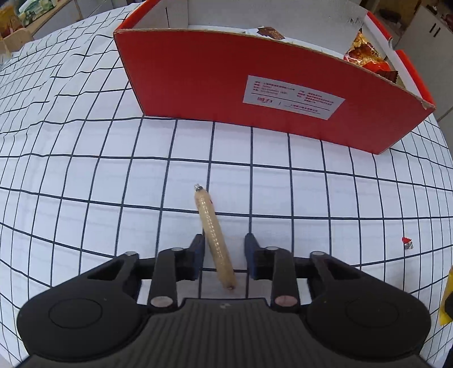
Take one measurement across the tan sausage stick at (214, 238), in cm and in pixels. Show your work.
Actual span ≈ 9.1 cm
Edge pixels: (196, 184), (231, 289)
Apparent span = sqrt((231 - 196)^2 + (289 - 184)^2) = 111 px
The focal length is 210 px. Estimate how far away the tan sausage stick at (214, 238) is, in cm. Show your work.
Depth = focal length * actual span / apparent span = 210 * 9.1 / 111 = 17.2 cm
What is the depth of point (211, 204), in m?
0.171
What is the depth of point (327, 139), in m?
0.199
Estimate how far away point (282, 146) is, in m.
0.198
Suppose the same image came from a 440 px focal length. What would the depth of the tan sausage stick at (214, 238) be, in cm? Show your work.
Depth = focal length * actual span / apparent span = 440 * 9.1 / 111 = 36.1 cm
